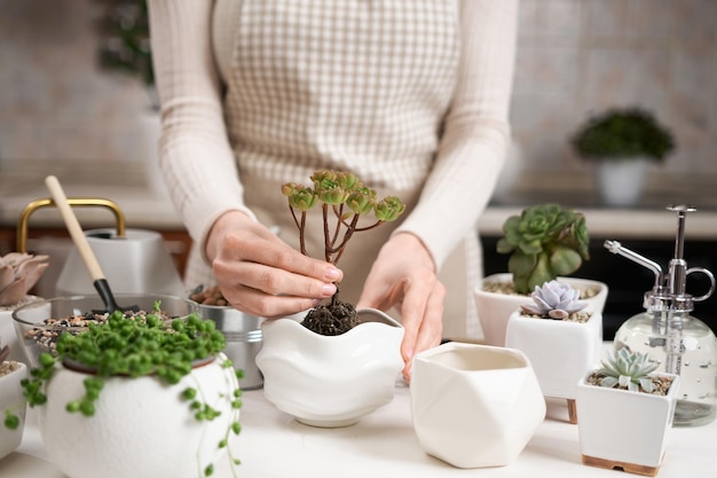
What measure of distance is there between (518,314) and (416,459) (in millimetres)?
207

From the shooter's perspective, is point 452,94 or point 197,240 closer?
point 197,240

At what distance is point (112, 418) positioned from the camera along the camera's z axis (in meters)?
0.68

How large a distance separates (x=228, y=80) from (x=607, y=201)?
1491mm

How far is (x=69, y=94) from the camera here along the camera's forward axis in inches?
115

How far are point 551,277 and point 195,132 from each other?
1.90 feet

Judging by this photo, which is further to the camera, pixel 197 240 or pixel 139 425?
pixel 197 240

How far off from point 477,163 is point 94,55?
1.92 metres

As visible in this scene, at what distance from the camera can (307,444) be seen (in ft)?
2.75

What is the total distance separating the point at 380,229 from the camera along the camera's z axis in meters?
1.39

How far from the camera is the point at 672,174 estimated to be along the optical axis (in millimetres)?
2926

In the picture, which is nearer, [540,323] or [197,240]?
[540,323]

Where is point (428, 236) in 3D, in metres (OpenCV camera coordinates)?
(0.09, 0.00, 1.18)

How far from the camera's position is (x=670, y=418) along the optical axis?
793 mm

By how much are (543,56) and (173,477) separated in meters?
2.43

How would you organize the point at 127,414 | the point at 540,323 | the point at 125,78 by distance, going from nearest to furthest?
the point at 127,414 < the point at 540,323 < the point at 125,78

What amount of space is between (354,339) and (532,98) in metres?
2.23

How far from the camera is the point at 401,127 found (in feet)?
4.78

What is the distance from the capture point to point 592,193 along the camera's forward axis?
110 inches

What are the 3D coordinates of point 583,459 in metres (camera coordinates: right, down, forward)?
(0.20, 0.20, 0.81)

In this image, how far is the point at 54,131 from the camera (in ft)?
9.65

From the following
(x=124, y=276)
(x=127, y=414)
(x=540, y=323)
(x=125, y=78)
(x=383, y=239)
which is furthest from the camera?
(x=125, y=78)

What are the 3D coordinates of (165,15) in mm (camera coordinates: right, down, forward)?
(-291, -337, 1351)
